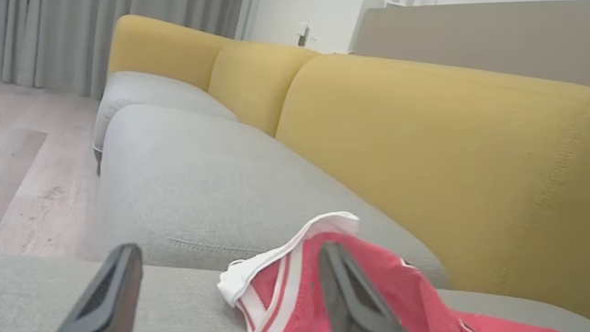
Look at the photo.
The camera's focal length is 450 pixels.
between point (157, 176) and the yellow backrest located at (463, 146) which is further from camera
Answer: The yellow backrest located at (463, 146)
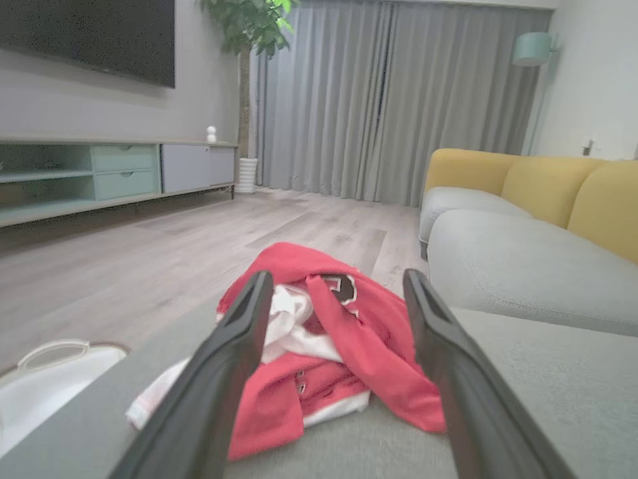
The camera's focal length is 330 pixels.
between the garment located at (340, 343) and the basket located at (36, 392) which is further from camera
Answer: The basket
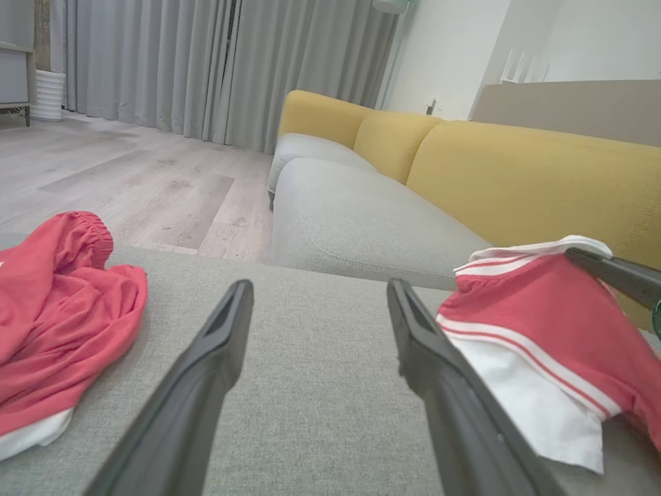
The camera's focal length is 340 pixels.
between the yellow-backed sofa located at (531, 180) and point (302, 43) which is further from camera
Answer: Point (302, 43)
